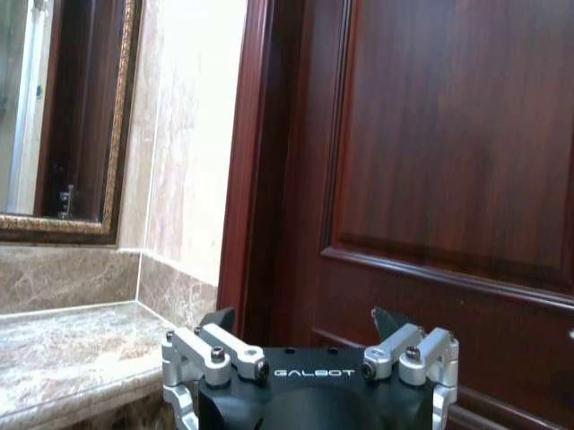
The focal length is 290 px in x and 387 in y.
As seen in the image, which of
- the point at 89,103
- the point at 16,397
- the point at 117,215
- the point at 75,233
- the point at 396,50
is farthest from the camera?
the point at 89,103

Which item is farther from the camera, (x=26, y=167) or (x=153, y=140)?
(x=26, y=167)

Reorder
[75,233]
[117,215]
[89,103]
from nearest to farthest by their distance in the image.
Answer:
1. [75,233]
2. [117,215]
3. [89,103]

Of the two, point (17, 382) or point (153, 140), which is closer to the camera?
point (17, 382)

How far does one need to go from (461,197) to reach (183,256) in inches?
25.94

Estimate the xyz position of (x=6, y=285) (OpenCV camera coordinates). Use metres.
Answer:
(-0.646, 0.116, 0.654)

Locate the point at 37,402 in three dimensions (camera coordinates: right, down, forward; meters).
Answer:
(-0.384, 0.210, 0.435)

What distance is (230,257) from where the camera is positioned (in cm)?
65.7

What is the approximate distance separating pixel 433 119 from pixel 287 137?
328 mm

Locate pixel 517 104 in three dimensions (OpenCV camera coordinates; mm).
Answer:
(365, -138, 473)

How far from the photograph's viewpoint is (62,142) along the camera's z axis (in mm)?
1546

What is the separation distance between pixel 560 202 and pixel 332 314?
410 millimetres

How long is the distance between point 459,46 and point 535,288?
332 mm

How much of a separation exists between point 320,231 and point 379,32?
0.342m

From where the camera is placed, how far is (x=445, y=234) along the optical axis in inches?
20.50

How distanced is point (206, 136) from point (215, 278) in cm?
28.7

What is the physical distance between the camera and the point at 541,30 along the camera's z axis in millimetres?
462

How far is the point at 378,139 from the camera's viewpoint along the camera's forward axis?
1.976 ft

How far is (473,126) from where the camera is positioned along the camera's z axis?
50.6cm

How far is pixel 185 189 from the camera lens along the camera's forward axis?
2.652 feet

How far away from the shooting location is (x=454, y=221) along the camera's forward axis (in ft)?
1.685

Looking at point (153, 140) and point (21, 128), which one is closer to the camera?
point (153, 140)

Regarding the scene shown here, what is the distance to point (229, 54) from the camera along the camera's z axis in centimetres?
75.9
